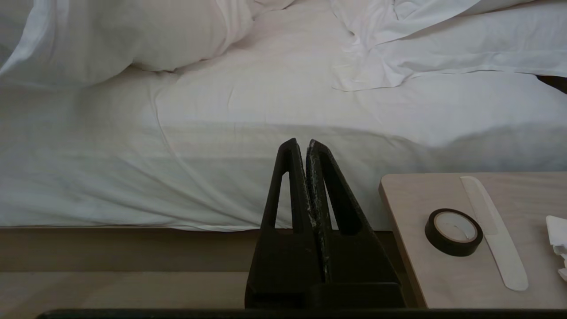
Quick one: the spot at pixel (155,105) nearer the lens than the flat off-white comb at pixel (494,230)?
Nope.
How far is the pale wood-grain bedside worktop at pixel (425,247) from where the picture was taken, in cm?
32.4 centimeters.
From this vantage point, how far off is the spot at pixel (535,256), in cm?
31.2 centimeters.
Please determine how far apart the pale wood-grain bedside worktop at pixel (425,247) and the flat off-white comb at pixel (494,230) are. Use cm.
9.4 centimeters.
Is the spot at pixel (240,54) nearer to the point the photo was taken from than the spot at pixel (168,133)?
Nope.
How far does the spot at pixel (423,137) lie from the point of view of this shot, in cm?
43.3 centimeters.
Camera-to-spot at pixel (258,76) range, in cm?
51.4 centimeters.
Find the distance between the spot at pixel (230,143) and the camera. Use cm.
46.2 centimeters.
